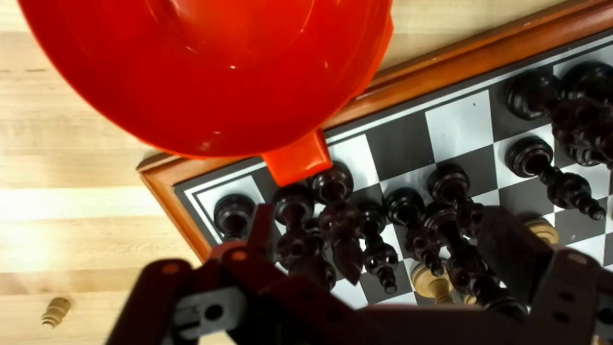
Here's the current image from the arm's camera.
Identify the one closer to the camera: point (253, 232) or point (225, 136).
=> point (253, 232)
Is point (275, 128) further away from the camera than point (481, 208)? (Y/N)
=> N
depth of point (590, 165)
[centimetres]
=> 25 cm
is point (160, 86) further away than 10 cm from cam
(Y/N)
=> Y
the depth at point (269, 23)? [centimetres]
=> 22 cm
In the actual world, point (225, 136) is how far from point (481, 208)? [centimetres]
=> 15 cm
